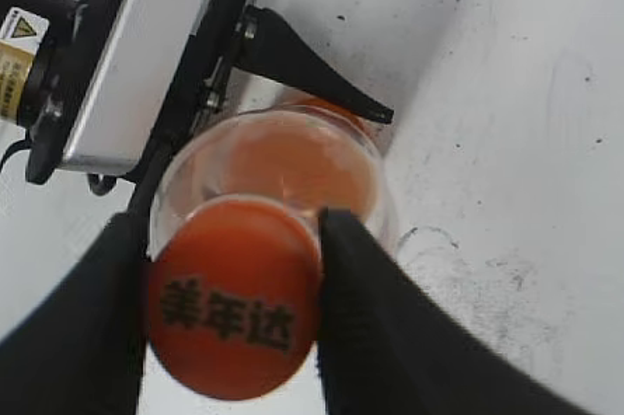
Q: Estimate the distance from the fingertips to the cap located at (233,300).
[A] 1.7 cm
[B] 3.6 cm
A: [A] 1.7 cm
